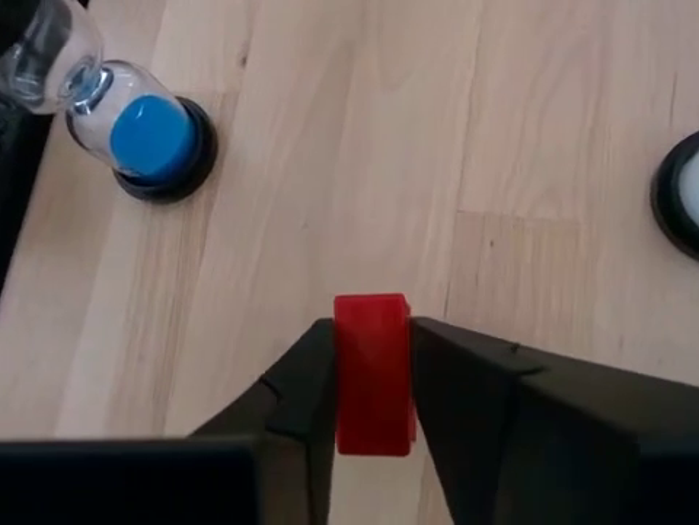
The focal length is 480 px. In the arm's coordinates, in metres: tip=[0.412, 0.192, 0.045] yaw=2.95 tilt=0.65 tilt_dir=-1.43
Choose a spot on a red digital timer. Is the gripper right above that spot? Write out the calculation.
Red digital timer: at (374, 371)
Going straight down, the gripper lands at: (378, 341)
Error right in the image ≈ 0.000 m
Error up in the image ≈ -0.007 m
Image right, in the arm's axes = (cos(yaw), sin(yaw)) = (cos(2.95), sin(2.95)) = (-0.982, 0.190)
Image up, in the arm's axes = (-sin(yaw), cos(yaw)) = (-0.190, -0.982)
Move = error right * image right + error up * image up = 0.000 * (-0.982, 0.190) + (-0.007) * (-0.190, -0.982) = (0.001, 0.007) m
New position = tip + move = (0.412, 0.192) + (0.001, 0.007) = (0.413, 0.199) m
Length of the move = sqrt(0.001^2 + 0.007^2) = 0.007 m
Lined up (within 0.02 m)? 0.007 < 0.02, so yes
